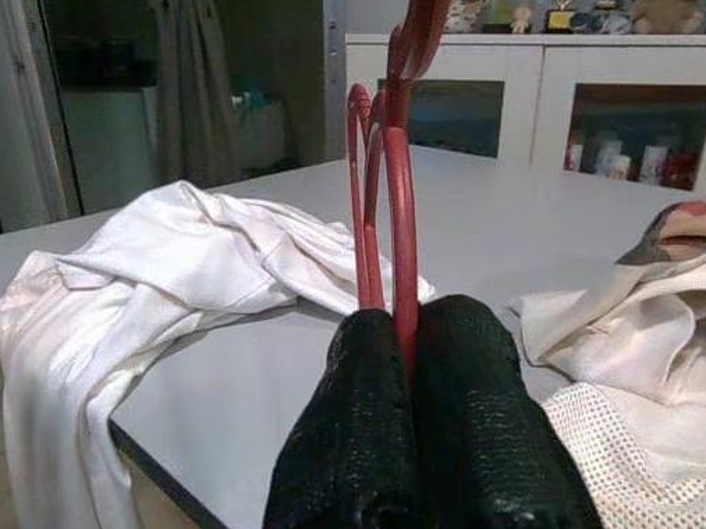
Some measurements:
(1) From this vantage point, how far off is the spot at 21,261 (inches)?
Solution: 20 in.
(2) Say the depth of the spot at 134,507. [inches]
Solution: 13 in.
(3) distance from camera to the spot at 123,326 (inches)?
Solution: 13 in.
